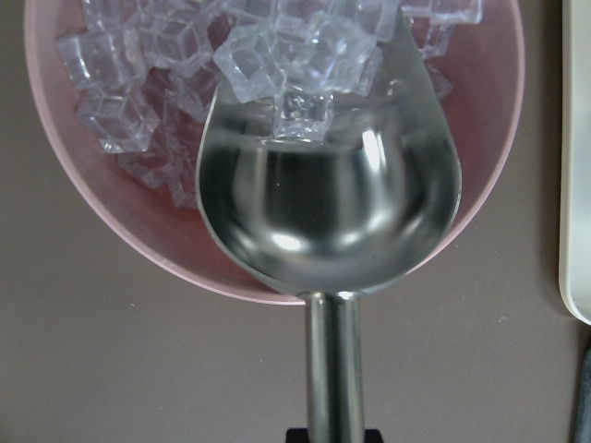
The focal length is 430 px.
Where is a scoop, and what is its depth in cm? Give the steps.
Position in the image: (329, 219)
Edge pixels: (254, 276), (458, 197)
Span in pixels = sqrt((458 - 254)^2 + (276 - 197)^2) = 219 px
Actual span: about 8.2 cm
Distance from the camera = focal length * actual span / span in pixels = 430 * 8.2 / 219 = 16.1 cm
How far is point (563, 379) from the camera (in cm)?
31.1
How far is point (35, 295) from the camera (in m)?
0.233
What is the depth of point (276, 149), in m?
0.178
